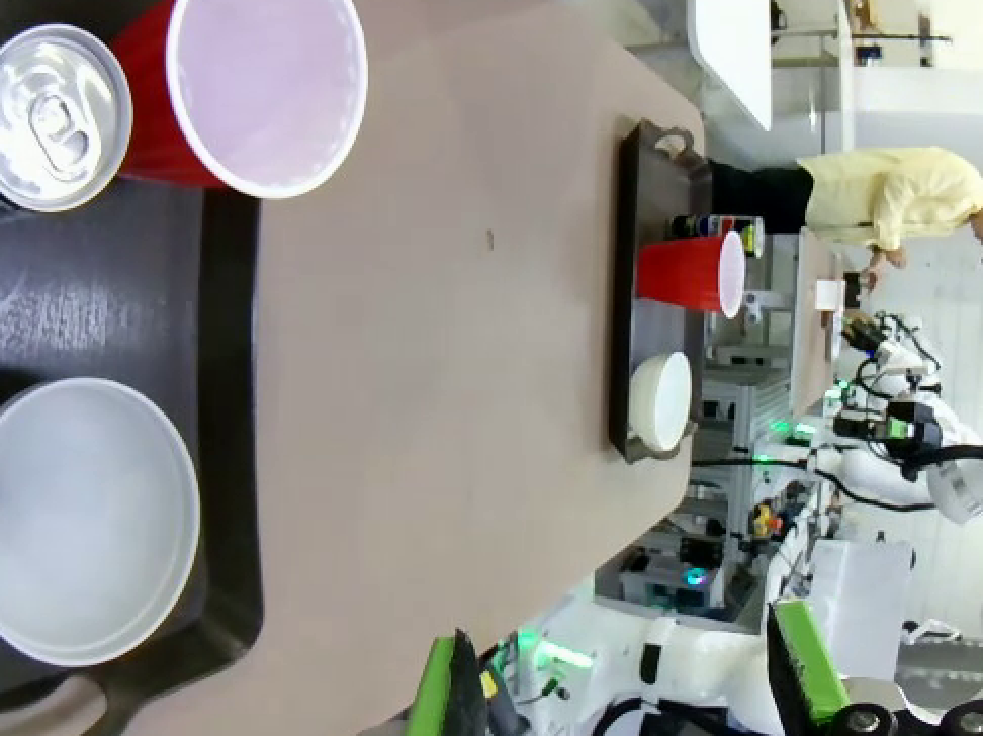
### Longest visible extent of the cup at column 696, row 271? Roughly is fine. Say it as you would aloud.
thirteen centimetres

